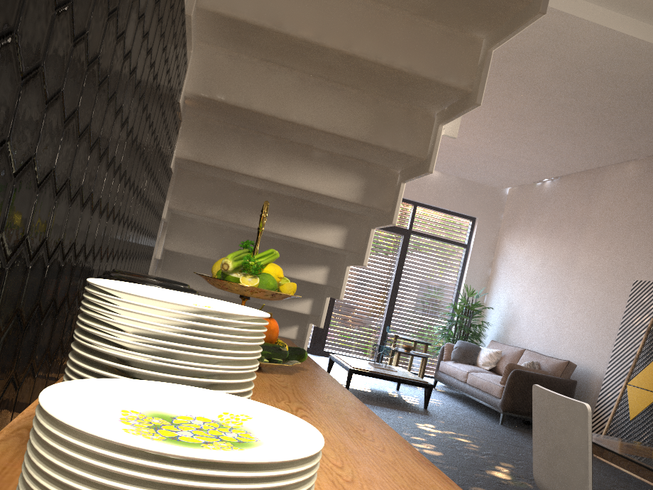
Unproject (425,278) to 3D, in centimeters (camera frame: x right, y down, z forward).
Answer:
(173, 58, 1091)

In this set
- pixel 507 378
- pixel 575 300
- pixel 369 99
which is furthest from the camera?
pixel 575 300

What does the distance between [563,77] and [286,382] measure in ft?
16.6

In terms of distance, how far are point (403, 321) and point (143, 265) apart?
903 centimetres

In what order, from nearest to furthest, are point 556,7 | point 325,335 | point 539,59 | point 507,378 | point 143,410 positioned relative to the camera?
point 143,410
point 556,7
point 539,59
point 507,378
point 325,335

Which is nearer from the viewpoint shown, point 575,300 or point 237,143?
point 237,143

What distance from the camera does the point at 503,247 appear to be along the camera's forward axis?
1073 cm

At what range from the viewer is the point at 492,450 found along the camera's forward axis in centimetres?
571

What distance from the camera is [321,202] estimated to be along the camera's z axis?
268cm

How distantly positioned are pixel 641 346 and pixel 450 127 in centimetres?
562

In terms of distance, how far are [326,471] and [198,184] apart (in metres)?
1.99

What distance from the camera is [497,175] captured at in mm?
9808

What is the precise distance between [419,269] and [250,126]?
8797 mm

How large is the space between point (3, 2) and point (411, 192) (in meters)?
10.4

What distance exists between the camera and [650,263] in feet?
23.4

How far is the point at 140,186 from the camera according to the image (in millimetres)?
1505

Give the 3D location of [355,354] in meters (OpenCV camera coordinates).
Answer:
(0.49, 1.86, 10.63)

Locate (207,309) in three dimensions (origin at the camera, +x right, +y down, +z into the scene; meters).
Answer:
(-0.13, 0.07, 0.67)

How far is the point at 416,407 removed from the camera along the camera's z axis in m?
7.25

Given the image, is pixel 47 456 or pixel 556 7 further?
pixel 556 7

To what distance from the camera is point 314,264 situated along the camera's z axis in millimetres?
3039

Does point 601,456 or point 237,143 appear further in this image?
point 601,456

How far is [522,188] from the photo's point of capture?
10581mm
